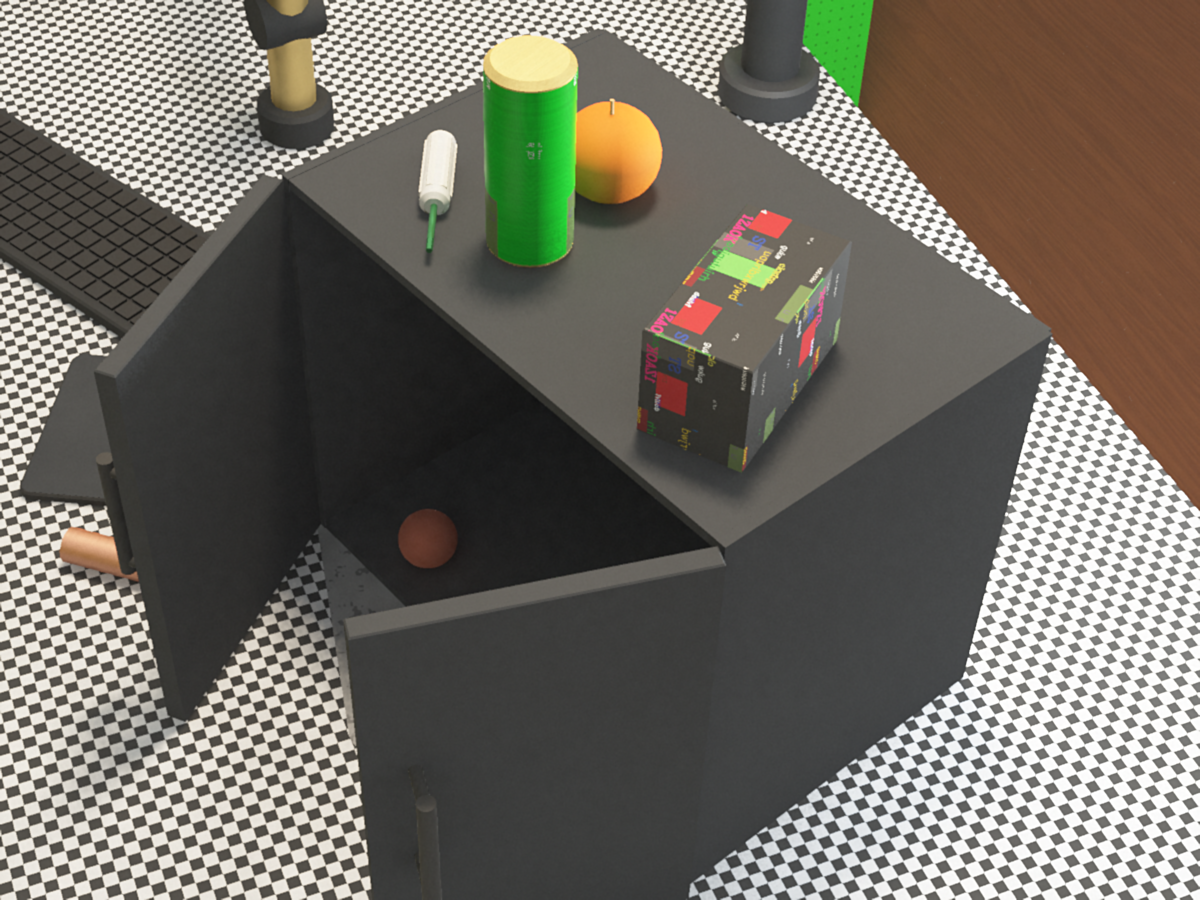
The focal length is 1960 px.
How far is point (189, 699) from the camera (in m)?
1.323
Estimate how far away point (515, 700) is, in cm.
104.4
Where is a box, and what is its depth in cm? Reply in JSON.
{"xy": [741, 336], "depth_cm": 102.4}
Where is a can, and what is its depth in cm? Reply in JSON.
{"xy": [529, 150], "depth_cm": 110.7}
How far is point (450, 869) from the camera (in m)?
1.142
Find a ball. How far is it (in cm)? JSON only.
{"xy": [427, 538], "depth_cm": 139.4}
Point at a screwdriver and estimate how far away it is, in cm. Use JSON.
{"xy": [437, 178], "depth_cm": 120.2}
